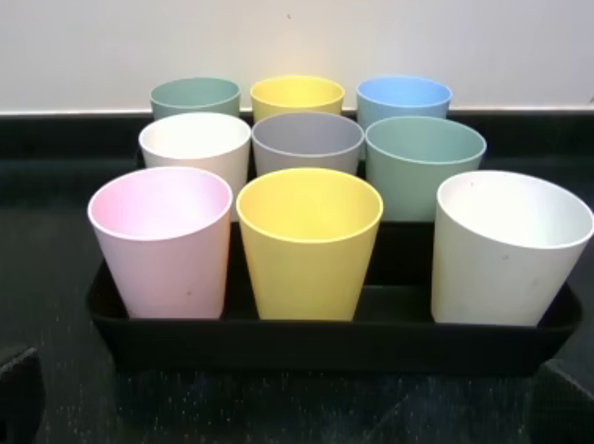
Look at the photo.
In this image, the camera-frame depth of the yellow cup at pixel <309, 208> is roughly 30.2 centimetres.
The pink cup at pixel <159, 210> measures 6.5 centimetres across.
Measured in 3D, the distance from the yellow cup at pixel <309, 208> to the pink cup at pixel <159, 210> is 8.8 centimetres.
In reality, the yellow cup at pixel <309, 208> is 6.3 centimetres wide.
